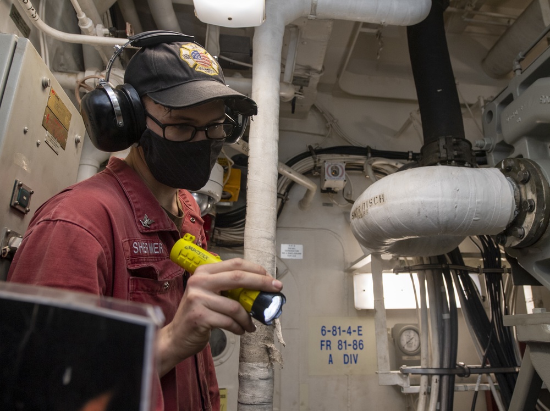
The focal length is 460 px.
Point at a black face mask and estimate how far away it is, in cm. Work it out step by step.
Position in the image: (180, 160)
Edges: (143, 151), (212, 167)
Size in pixels = √((212 - 143)² + (167 - 151)²) = 71 px
Actual size ≈ 10.4 cm
Distance from the camera = focal length · actual size / size in pixels = 460 · 10.4 / 71 = 67.4 cm
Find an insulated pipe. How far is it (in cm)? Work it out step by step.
Position in the image: (431, 210)
Edges: (350, 223), (512, 195)
Size in pixels = √((512 - 350)² + (223 - 195)²) = 164 px
Actual size ≈ 35.4 cm
Distance from the camera = focal length · actual size / size in pixels = 460 · 35.4 / 164 = 99.3 cm
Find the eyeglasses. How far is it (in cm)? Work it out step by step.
Position in the image: (191, 131)
Edges: (145, 114), (232, 129)
Size in pixels = √((232 - 145)² + (129 - 114)²) = 88 px
Actual size ≈ 12.7 cm
Distance from the camera = focal length · actual size / size in pixels = 460 · 12.7 / 88 = 66.4 cm
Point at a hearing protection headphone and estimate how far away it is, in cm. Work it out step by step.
Position in the image: (126, 104)
Edges: (82, 117), (247, 116)
Size in pixels = √((247 - 82)² + (117 - 116)²) = 165 px
Actual size ≈ 23.0 cm
Distance from the camera = focal length · actual size / size in pixels = 460 · 23.0 / 165 = 64.1 cm
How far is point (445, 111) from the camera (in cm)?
128.4
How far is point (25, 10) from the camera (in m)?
0.901
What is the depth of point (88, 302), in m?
0.272
